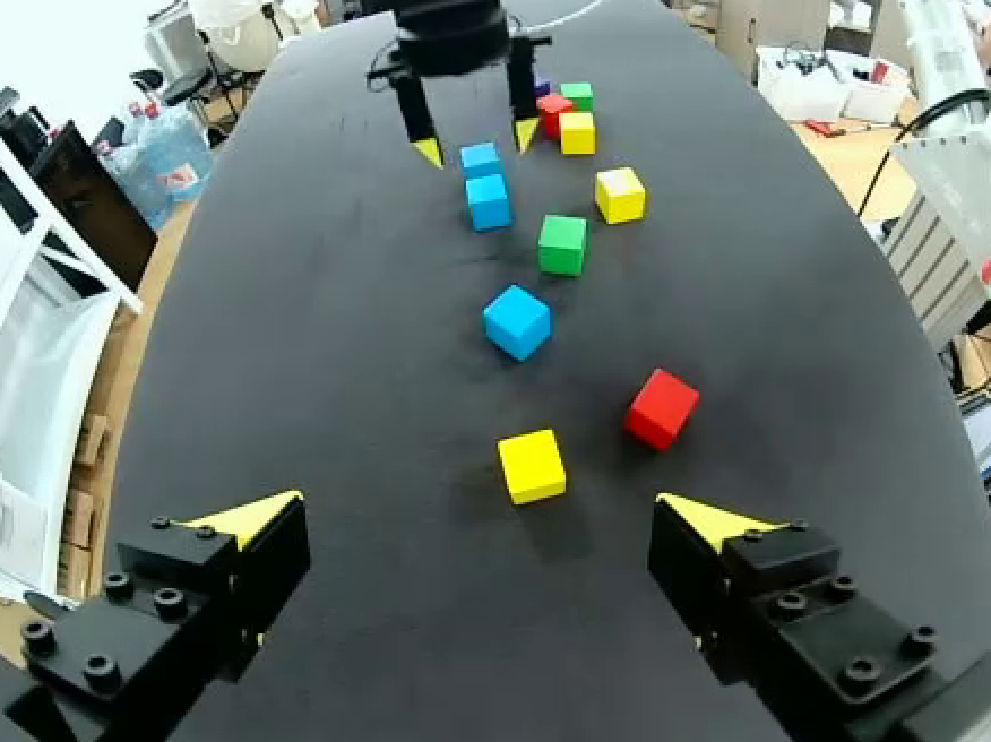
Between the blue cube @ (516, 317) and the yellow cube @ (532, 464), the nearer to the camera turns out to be the yellow cube.
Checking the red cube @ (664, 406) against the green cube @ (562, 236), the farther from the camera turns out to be the green cube.
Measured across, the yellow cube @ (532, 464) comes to 1 inch.
